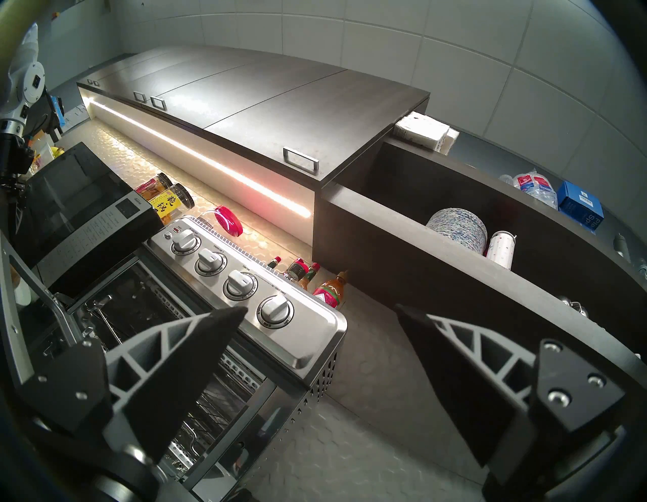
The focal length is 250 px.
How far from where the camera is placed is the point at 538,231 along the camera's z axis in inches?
26.59

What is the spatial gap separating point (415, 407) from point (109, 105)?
6.768 ft

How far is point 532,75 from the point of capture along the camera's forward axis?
1.125 metres

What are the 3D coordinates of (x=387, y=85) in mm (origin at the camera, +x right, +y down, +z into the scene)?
(316, -750, 1075)

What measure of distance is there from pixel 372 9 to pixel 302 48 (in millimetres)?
718

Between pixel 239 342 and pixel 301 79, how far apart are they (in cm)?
115.5

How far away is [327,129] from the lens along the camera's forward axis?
2.464 ft

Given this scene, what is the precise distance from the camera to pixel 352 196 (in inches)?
24.96

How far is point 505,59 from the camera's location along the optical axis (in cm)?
116.9

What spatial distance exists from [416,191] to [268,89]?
0.729 m

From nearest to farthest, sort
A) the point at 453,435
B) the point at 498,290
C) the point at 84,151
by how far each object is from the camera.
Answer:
the point at 498,290
the point at 453,435
the point at 84,151

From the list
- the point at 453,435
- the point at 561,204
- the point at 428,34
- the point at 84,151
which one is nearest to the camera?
the point at 453,435

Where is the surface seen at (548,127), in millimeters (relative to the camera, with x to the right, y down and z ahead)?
(1455, -753, 1263)

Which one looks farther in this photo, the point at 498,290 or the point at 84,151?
the point at 84,151

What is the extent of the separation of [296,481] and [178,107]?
122.1 cm

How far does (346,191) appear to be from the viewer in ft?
2.119

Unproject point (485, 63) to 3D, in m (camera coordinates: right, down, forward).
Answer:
(1.019, -1.122, 1.260)

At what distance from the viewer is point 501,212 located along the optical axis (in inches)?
28.50

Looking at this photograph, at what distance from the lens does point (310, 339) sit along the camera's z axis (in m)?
0.316

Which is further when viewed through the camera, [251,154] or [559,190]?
[559,190]

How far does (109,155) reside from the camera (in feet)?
4.152

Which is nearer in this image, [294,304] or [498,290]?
[294,304]

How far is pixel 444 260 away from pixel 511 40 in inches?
62.44
